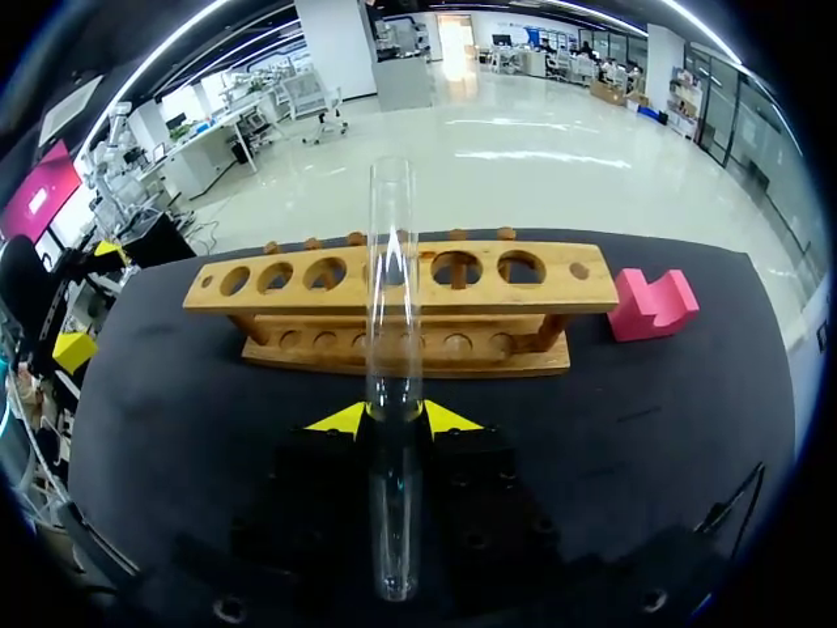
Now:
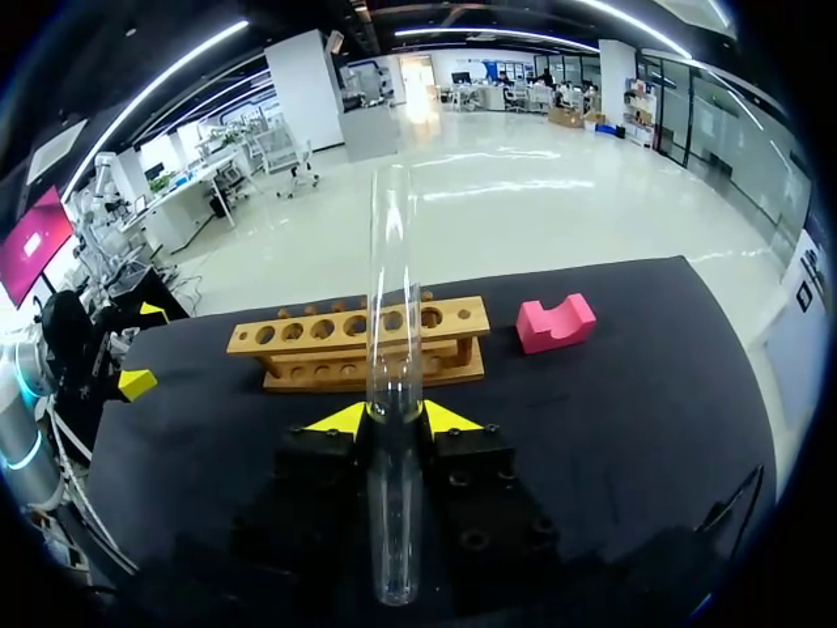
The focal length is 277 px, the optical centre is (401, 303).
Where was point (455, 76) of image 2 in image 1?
[496, 38]
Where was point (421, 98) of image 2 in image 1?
[459, 57]
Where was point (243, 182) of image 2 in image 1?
[268, 129]
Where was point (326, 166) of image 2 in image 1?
[356, 114]
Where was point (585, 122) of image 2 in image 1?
[627, 101]
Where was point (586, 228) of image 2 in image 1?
[624, 206]
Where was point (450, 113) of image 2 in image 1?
[488, 73]
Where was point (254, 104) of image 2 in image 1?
[283, 54]
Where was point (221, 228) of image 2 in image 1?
[243, 173]
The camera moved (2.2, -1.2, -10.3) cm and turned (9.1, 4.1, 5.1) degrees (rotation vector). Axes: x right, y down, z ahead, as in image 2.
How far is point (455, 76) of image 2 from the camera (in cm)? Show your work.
Match in image 1: (496, 38)
Lens distortion: too large to triangulate
Depth ≈ 465.3 cm
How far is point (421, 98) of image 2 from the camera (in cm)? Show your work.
Match in image 1: (459, 57)
Lens distortion: too large to triangulate
Depth ≈ 503.0 cm
